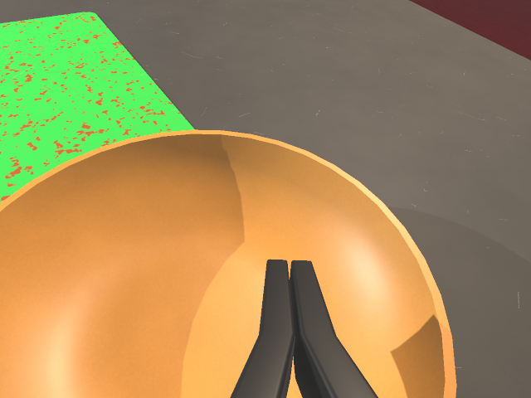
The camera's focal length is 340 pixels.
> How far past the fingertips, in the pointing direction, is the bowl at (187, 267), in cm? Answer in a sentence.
The approach depth from the fingertips to the bowl at (187, 267) is about 4.0cm.
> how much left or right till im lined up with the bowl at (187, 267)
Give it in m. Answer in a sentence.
The side-to-side move that centers the gripper on the bowl at (187, 267) is 0.039m to the left.
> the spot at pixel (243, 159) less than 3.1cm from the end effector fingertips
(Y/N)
N
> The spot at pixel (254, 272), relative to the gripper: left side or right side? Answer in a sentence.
Relative to the gripper, the spot at pixel (254, 272) is on the left.
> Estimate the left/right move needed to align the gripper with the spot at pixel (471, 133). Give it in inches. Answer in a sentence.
Compared with the fingertips, the spot at pixel (471, 133) sits off to the side by 5.4in to the right.
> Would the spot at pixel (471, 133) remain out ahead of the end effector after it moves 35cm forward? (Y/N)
N
